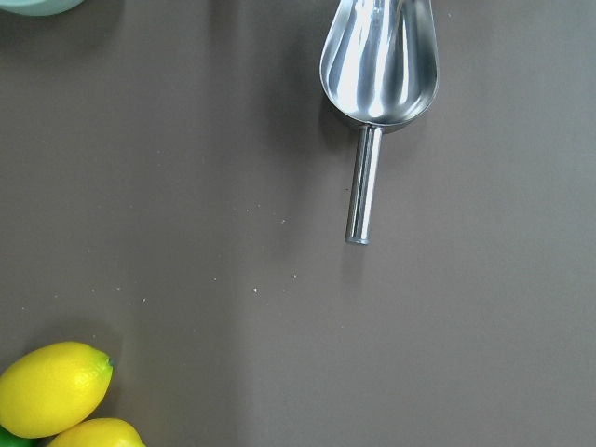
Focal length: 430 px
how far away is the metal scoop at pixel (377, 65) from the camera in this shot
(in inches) 14.7 in.
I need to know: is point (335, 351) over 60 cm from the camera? Nope.
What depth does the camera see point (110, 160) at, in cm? 38.4 cm.
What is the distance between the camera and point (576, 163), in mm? 395 mm.
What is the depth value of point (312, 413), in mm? 382 mm.
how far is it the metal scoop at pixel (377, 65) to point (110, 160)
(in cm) 25.0 cm.
